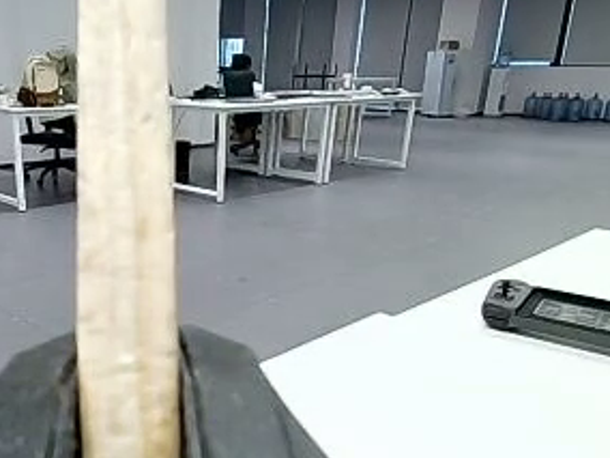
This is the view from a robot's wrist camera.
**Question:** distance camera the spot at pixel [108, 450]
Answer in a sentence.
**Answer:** Along the camera's viewing axis, the spot at pixel [108, 450] is 7.1 centimetres out.

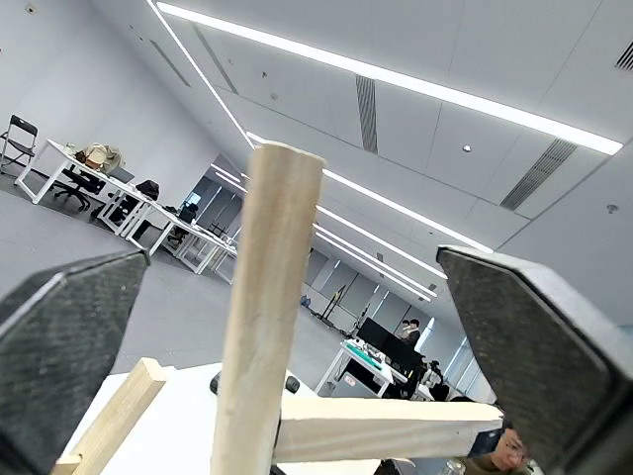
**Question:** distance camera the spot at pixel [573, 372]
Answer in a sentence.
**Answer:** Along the camera's viewing axis, the spot at pixel [573, 372] is 6.2 centimetres out.

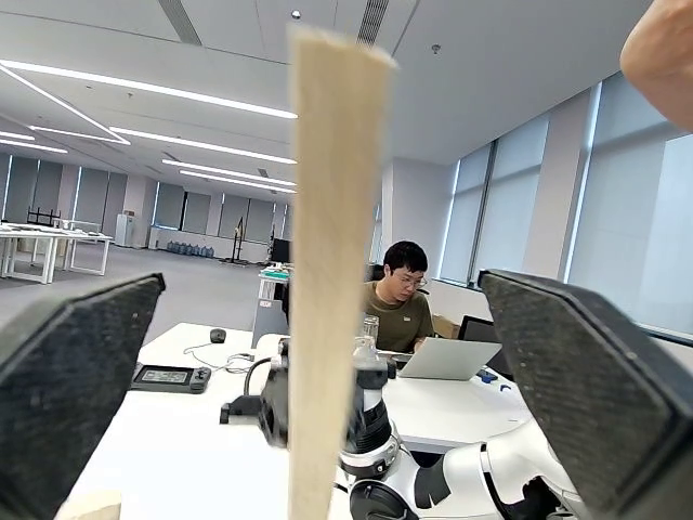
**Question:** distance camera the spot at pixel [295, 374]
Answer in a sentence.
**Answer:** Along the camera's viewing axis, the spot at pixel [295, 374] is 10.0 centimetres out.

